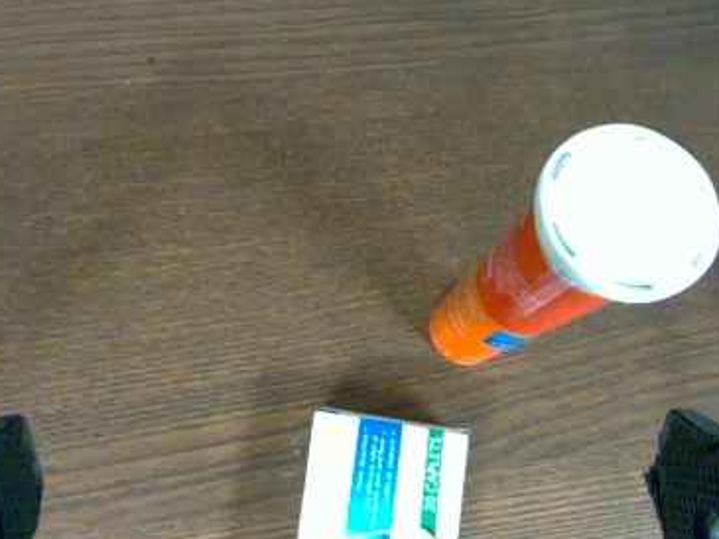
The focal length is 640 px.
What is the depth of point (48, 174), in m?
0.258
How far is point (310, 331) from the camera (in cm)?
24.3
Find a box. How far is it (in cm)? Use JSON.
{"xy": [383, 494], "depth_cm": 19.8}
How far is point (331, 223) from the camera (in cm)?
25.7
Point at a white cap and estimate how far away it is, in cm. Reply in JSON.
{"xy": [629, 215], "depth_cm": 11.6}
